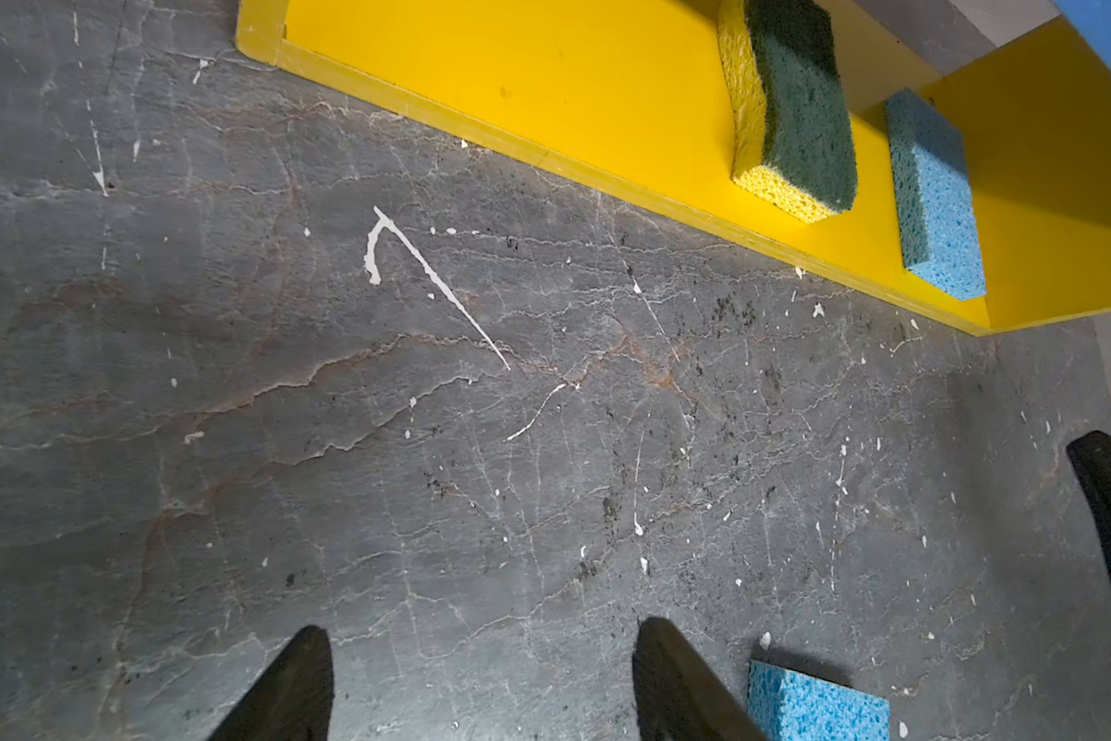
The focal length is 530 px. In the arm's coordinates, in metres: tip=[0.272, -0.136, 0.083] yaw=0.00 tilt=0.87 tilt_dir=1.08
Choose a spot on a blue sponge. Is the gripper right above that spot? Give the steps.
Blue sponge: at (934, 206)
Where the gripper would land: (365, 607)
Gap right in the picture ~ 0.346 m
Gap up in the picture ~ 0.201 m
Picture right, in the arm's axes = (cos(yaw), sin(yaw)) = (cos(0.00), sin(0.00)) = (1.000, 0.000)
Picture up, in the arm's axes = (-sin(yaw), cos(yaw)) = (0.000, 1.000)
Move = gap right * picture right + gap up * picture up = 0.346 * (1.000, 0.000) + 0.201 * (0.000, 1.000) = (0.346, 0.201) m
Goal = tip + move = (0.272, -0.136) + (0.346, 0.201) = (0.618, 0.065) m
Length of the move = sqrt(0.346**2 + 0.201**2) = 0.400 m
Lined up (within 0.02 m)? 0.400 >= 0.02, so no
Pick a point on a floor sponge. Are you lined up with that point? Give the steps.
Floor sponge: at (797, 166)
Where the gripper would land: (365, 607)
Gap right in the picture ~ 0.186 m
Gap up in the picture ~ 0.173 m
Picture right, in the arm's axes = (cos(yaw), sin(yaw)) = (cos(0.00), sin(0.00)) = (1.000, 0.000)
Picture up, in the arm's axes = (-sin(yaw), cos(yaw)) = (0.000, 1.000)
Move = gap right * picture right + gap up * picture up = 0.186 * (1.000, 0.000) + 0.173 * (0.000, 1.000) = (0.186, 0.173) m
Goal = tip + move = (0.272, -0.136) + (0.186, 0.173) = (0.458, 0.037) m
Length of the move = sqrt(0.186**2 + 0.173**2) = 0.254 m
Lined up (within 0.02 m)? 0.254 >= 0.02, so no
